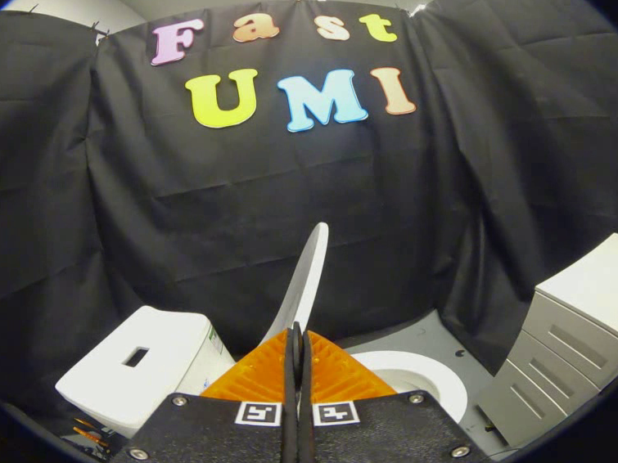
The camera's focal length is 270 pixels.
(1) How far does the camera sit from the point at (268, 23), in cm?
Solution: about 97 centimetres
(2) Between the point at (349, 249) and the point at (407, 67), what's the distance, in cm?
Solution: about 112 centimetres
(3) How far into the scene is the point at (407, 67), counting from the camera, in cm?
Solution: about 108 centimetres
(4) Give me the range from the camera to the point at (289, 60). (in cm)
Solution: about 102 centimetres
